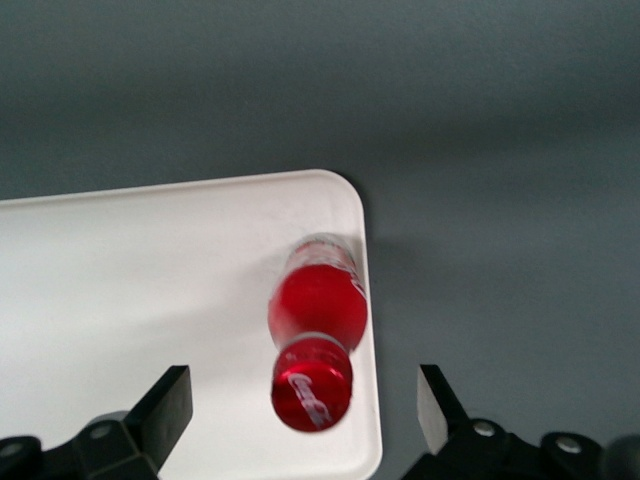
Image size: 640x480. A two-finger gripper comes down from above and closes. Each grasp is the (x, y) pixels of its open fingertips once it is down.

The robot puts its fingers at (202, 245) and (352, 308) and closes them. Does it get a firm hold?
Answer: No

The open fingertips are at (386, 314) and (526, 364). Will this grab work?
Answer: No

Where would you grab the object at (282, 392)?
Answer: [[249, 353], [374, 354]]

